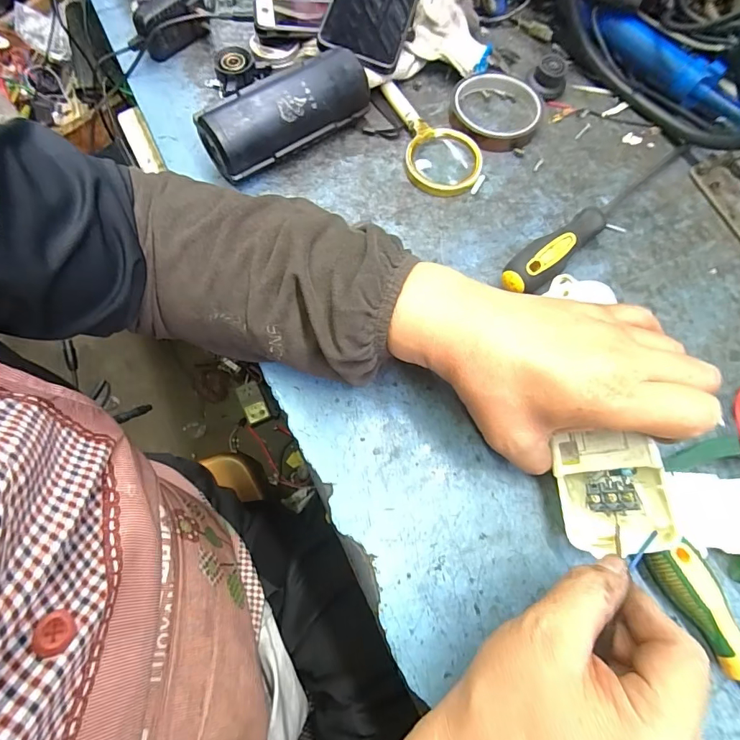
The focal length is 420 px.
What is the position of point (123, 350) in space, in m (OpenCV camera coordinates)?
(-0.677, -0.052, 1.166)

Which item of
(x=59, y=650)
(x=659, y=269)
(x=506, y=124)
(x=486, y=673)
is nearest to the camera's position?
(x=59, y=650)

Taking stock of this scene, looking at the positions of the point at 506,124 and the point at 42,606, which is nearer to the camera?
the point at 42,606

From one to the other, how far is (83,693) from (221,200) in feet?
0.87

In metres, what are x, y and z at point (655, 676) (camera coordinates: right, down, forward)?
(0.122, 0.131, 0.182)

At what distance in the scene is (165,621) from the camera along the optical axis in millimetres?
270

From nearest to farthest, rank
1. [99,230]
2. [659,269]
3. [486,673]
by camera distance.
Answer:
[486,673] → [99,230] → [659,269]

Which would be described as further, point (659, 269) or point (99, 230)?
point (659, 269)

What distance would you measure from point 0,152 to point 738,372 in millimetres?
491

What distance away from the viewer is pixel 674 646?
7.45 inches

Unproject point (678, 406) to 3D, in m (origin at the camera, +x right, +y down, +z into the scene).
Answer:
(0.148, 0.017, 0.203)

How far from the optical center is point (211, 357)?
1184mm

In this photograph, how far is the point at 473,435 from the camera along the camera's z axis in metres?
0.31

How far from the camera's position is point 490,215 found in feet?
1.25

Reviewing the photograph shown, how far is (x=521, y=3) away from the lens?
476 millimetres

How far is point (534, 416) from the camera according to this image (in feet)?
0.77

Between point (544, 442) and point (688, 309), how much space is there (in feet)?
0.69

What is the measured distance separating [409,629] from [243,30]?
23.35 inches

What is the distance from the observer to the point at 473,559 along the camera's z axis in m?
0.28

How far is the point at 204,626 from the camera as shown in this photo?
11.78 inches

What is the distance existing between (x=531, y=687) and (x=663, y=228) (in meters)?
0.38

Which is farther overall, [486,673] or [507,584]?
[507,584]

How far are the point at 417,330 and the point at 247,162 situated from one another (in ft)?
0.79
